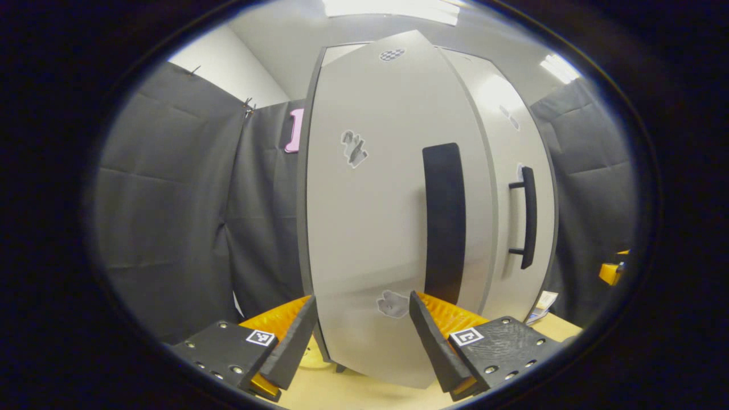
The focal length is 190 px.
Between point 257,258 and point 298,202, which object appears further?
point 257,258

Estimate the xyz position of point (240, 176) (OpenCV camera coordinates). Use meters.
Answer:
(-0.660, -0.187, 0.797)

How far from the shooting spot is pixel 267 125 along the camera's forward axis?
2.888ft

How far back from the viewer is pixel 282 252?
2.576 ft

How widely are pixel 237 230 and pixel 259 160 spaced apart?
434mm

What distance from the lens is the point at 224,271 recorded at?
2.109 feet

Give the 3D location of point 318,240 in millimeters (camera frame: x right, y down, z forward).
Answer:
(-73, 59, 276)

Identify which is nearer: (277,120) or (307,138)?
(307,138)

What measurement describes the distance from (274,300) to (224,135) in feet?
3.455

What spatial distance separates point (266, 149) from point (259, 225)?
467mm

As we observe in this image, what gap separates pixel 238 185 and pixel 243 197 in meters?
0.087

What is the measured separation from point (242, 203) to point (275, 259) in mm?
368

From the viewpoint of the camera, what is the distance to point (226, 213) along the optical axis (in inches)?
29.25

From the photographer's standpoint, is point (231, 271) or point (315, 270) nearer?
point (315, 270)

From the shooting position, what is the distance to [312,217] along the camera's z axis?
281mm

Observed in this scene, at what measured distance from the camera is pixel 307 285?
28.5 centimetres

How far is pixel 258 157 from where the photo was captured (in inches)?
33.05

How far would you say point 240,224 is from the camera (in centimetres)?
75.6

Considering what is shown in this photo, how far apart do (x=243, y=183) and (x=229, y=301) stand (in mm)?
706

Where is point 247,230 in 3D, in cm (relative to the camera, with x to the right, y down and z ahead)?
(-57.7, 13.0, 76.1)

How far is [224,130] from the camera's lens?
0.712 meters
